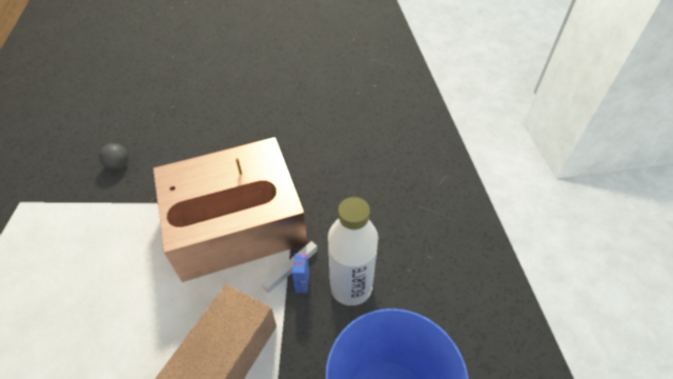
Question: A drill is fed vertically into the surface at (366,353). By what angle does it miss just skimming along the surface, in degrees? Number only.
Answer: 12

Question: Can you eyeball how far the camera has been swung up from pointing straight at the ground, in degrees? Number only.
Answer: 39

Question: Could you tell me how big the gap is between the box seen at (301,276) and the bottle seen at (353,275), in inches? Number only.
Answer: 1.1

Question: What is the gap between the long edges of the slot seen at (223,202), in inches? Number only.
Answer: 1.6

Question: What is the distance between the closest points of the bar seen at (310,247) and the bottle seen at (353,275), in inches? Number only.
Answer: 1.6

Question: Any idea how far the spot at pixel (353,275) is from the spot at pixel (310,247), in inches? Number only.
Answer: 4.3

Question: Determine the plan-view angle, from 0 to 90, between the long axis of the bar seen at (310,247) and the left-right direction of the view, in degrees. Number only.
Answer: 46

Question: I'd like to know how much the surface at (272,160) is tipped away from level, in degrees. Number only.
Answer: 0

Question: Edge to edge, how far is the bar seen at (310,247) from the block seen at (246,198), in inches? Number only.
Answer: 0.3

